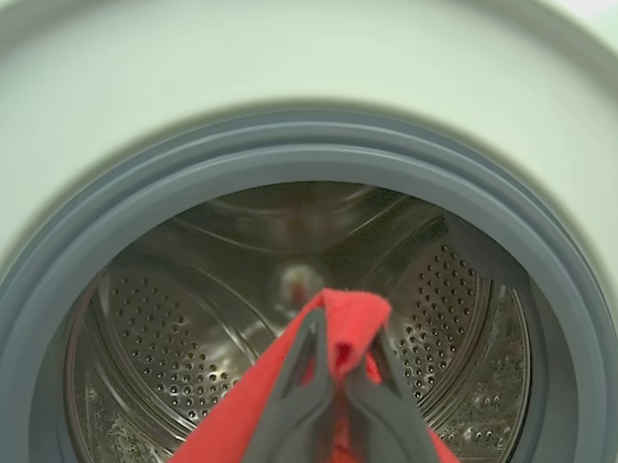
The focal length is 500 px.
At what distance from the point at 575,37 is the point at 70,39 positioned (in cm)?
17.3

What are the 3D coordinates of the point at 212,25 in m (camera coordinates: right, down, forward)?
(-0.032, -0.068, 0.166)

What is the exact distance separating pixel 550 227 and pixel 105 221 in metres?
0.166

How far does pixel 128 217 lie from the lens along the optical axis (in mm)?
175

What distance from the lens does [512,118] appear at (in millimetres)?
181

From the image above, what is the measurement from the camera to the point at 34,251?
0.176 metres

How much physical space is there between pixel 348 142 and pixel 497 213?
0.211 feet

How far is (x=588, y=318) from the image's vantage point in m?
0.196

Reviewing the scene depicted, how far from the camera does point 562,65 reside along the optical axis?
0.579 ft

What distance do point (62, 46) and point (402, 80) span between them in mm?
114

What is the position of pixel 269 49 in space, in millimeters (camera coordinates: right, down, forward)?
(-13, -61, 169)

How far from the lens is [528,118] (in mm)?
181

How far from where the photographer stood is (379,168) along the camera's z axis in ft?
0.583

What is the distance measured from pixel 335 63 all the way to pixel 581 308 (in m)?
0.139

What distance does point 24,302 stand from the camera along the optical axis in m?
0.181

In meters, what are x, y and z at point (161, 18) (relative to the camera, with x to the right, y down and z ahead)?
(-0.048, -0.069, 0.165)

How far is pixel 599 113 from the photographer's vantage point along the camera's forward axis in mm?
182

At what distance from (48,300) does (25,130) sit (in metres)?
0.059
